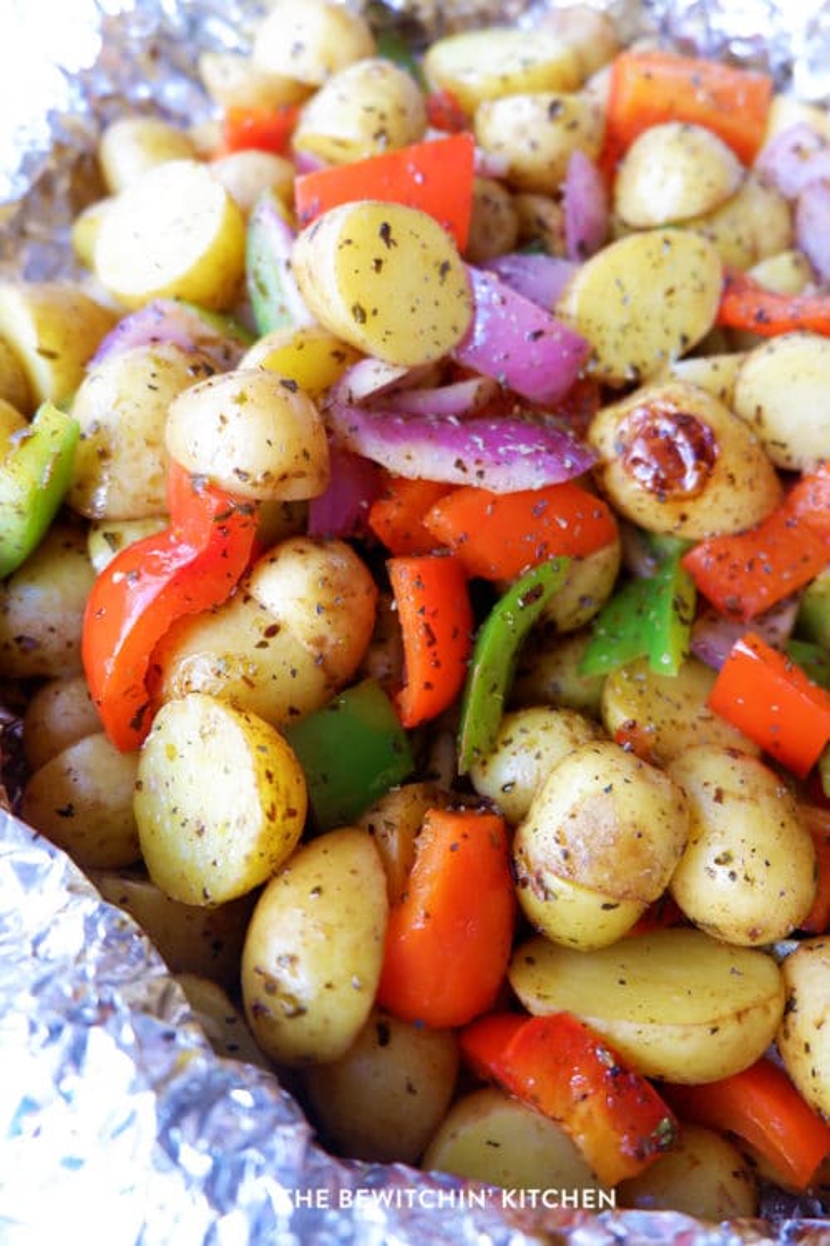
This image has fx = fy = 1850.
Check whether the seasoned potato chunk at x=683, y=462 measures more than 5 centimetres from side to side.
no
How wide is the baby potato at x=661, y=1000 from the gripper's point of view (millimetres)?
approximately 25 millimetres
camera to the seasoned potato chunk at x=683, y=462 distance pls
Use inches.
approximately 13.3 inches
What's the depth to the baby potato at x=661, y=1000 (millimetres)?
approximately 308 millimetres
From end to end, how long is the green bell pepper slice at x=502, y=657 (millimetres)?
approximately 42 millimetres
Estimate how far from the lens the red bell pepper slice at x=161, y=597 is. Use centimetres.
approximately 31.8 centimetres
